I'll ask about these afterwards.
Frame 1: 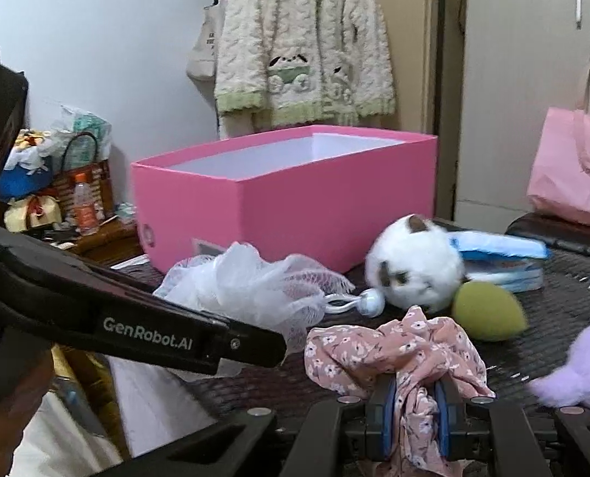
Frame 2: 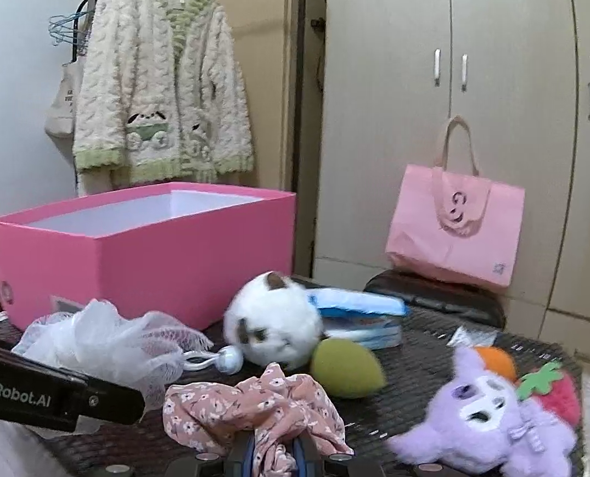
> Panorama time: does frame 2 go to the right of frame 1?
yes
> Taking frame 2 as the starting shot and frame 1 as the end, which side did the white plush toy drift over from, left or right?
left
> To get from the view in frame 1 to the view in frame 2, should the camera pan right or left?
right
